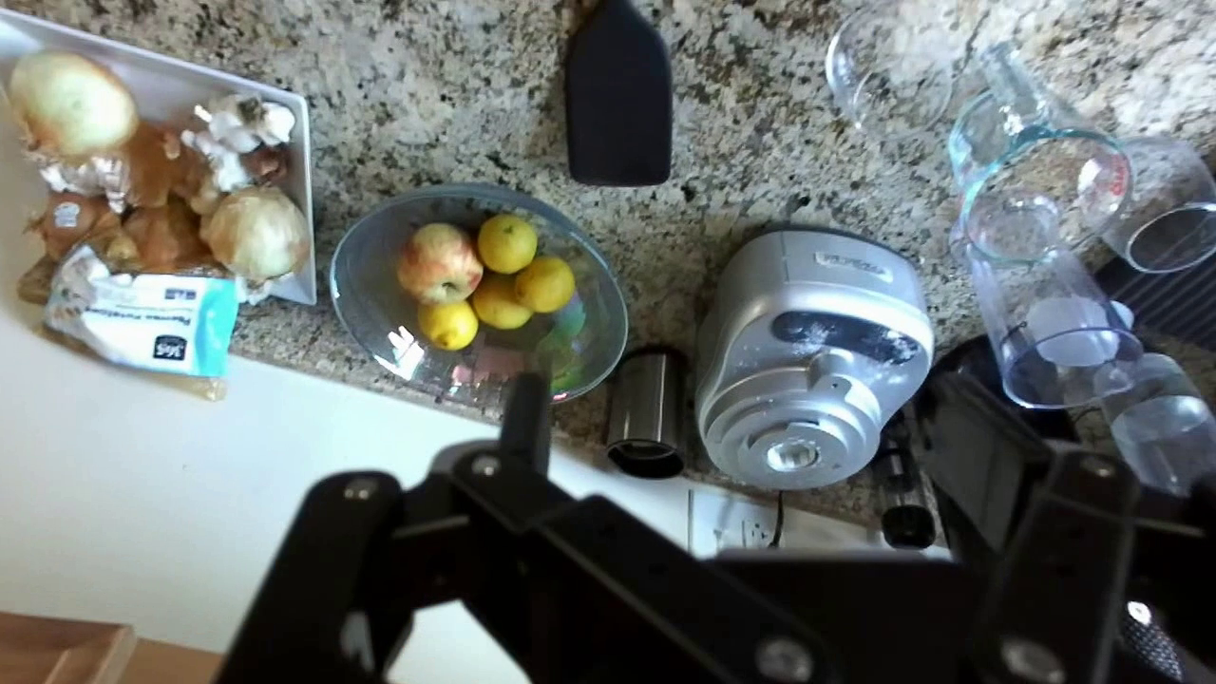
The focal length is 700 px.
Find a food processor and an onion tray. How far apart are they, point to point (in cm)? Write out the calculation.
Food processor: pixel (817, 360), depth ≈ 64.6 cm
Onion tray: pixel (302, 189), depth ≈ 69.2 cm
Difference in the image plane ≈ 52.5 cm
Depth difference = 69.2 - 64.6 = 4.6 cm
Total distance = √(difference in the image plane² + depth difference²) = √(52.5² + 4.6²) = 52.7 cm
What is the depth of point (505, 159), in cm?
68.0
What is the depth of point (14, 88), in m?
0.58
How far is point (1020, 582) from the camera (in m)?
0.08
